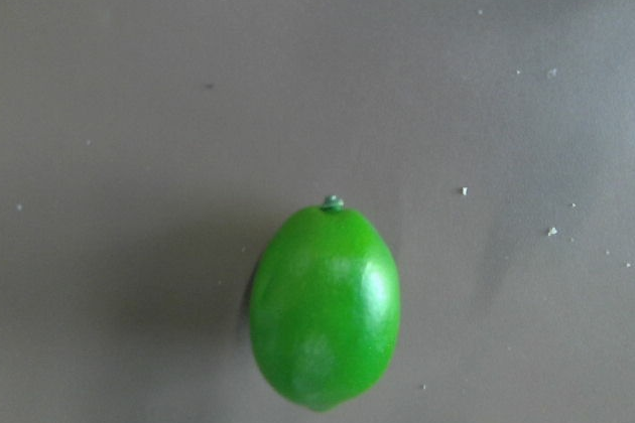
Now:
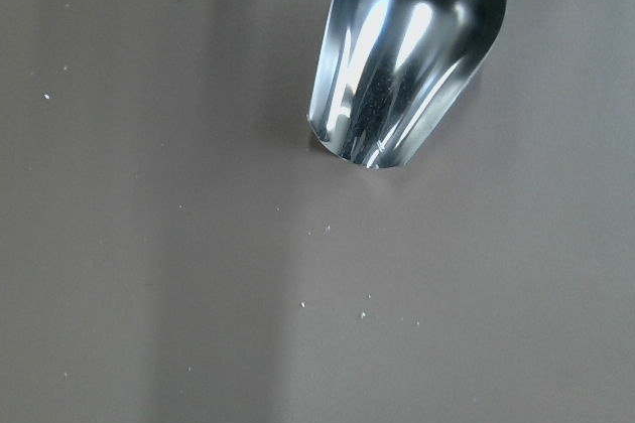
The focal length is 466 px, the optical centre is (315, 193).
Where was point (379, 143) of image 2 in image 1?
out of view
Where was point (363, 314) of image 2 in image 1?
[551, 233]
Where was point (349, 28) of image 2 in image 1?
out of view
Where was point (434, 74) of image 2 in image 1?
out of view
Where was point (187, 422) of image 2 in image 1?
[216, 335]
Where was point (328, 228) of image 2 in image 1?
[548, 74]
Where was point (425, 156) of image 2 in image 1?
out of view
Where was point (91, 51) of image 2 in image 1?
out of view
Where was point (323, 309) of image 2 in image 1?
[491, 209]
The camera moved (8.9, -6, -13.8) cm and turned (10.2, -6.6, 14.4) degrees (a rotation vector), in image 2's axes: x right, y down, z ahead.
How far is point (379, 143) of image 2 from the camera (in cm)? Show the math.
Same point in image 1: out of view, so can't triangulate
Depth ≈ 29.0 cm
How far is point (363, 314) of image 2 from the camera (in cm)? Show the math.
Same point in image 1: (551, 233)
Lens distortion: small
With the camera's turn undone = (551, 233) rotated by (-10.2, 6.6, -14.4) degrees = (642, 250)
Disparity in x = 642 - 363 = 279 px
Pixels from centre = 642 - 315 = 327 px
Depth = (focal length * move right - pixels from centre * move ahead) / disparity = (466 * 8.9 - 327 * (-13.8)) / 279 = (4147.4 - (-4512.6)) / 279 = 8660 / 279 = 31.0 cm
